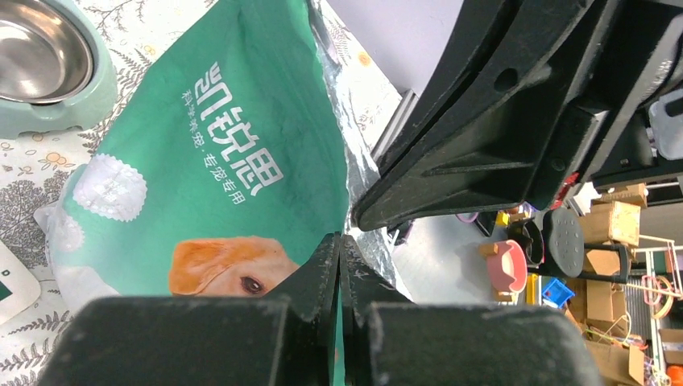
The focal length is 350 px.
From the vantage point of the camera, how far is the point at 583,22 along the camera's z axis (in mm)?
110

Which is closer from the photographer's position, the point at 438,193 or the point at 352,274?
the point at 352,274

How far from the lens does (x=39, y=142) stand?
1.180ft

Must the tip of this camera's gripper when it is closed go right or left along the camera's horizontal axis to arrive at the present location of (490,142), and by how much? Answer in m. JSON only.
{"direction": "right", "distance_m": 0.065}

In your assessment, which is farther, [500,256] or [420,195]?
[500,256]

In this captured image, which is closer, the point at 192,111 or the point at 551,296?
the point at 192,111

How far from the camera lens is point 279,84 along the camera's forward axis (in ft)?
0.517

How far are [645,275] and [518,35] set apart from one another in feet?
13.486

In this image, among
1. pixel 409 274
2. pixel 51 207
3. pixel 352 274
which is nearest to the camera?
pixel 352 274

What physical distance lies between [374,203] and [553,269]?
1609 mm

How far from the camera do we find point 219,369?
0.098 ft

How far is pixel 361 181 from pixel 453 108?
0.046m

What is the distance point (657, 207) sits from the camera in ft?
11.858

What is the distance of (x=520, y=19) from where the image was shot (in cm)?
11.5

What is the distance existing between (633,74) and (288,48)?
5.05 inches

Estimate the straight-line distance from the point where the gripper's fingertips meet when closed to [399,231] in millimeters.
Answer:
541

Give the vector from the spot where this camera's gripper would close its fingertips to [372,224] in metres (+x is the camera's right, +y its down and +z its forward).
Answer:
(0.015, -0.007, -0.001)

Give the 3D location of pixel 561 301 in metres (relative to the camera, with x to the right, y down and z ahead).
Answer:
(1.742, 0.840, 2.732)

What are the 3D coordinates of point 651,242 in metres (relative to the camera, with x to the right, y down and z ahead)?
(3.037, 0.451, 3.375)

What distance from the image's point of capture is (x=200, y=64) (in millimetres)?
171

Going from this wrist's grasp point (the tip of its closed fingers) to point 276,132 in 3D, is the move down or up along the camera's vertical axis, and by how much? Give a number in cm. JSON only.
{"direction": "up", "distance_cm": 4.9}

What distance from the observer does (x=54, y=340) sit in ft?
1.103

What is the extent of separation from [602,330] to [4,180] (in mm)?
3683

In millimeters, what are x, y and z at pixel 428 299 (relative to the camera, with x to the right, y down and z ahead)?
(172, 206, 692)

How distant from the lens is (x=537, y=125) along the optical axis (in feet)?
0.447

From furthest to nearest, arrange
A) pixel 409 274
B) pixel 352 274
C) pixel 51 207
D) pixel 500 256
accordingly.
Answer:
pixel 500 256, pixel 409 274, pixel 51 207, pixel 352 274

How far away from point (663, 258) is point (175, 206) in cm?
442.9
